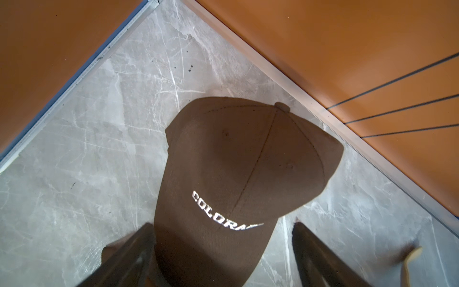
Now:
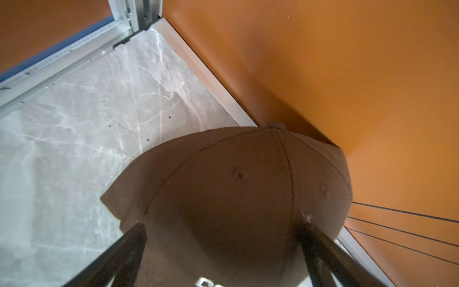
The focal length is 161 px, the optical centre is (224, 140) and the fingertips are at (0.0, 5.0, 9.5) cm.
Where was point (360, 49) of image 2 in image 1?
out of view
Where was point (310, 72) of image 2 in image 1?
out of view
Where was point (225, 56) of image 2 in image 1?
out of view
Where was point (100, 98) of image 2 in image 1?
[145, 45]
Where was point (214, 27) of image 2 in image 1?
out of view
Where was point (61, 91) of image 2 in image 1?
[126, 45]
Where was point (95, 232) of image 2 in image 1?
[153, 121]
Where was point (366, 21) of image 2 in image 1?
out of view
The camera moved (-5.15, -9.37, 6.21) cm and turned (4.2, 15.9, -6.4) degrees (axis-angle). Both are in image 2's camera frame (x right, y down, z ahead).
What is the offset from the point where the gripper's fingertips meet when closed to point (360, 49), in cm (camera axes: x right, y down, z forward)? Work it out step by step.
In image 1: out of view, so can't triangulate
Depth ≈ 9.7 cm
Right of the camera ≈ 8.2 cm
Down from the camera ≈ -5.2 cm
From the fingertips = (right, down, depth) - fingertips = (8.2, -5.2, 9.7) - (0.0, 5.0, 9.5) = (8.2, -10.2, 0.2) cm
Between the fingers? no
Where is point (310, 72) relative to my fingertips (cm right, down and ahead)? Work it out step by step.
In image 1: out of view, so can't triangulate
Depth ≈ 12.6 cm
Right of the camera ≈ 6.7 cm
Down from the camera ≈ -5.0 cm
From the fingertips = (right, down, depth) - fingertips = (6.7, -5.0, 12.6) - (0.0, 5.0, 9.5) = (6.7, -10.0, 3.1) cm
Between the fingers? no
